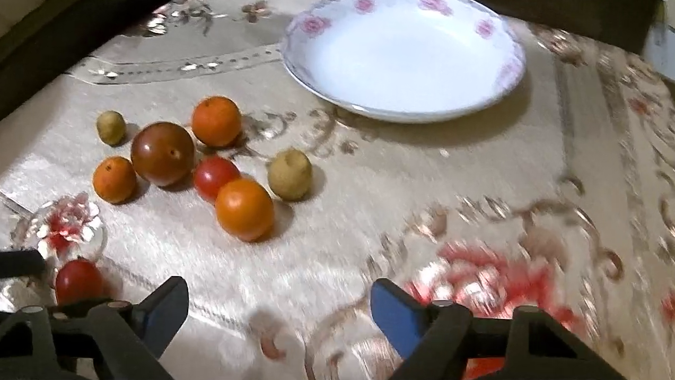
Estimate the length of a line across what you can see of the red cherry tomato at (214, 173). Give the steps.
True size: about 2.6 cm
Edge pixels: (197, 191), (229, 160)
Size in pixels = sqrt((229 - 197)^2 + (191 - 160)^2) = 45 px
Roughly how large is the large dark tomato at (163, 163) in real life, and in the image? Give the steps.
True size: about 4.1 cm
Edge pixels: (163, 122), (163, 186)
Size in pixels = 186 - 122 = 64 px
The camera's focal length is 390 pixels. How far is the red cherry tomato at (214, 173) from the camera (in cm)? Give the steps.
Distance = focal length * true size / size in pixels = 390 * 2.6 / 45 = 22.5 cm
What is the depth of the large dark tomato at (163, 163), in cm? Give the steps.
Distance = focal length * true size / size in pixels = 390 * 4.1 / 64 = 25.0 cm
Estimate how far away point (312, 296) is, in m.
0.193
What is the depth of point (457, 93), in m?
0.252
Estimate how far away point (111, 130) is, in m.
0.277
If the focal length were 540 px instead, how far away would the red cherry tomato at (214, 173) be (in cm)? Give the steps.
Distance = focal length * true size / size in pixels = 540 * 2.6 / 45 = 31.2 cm
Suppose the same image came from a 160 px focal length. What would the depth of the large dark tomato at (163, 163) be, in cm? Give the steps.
Distance = focal length * true size / size in pixels = 160 * 4.1 / 64 = 10.2 cm
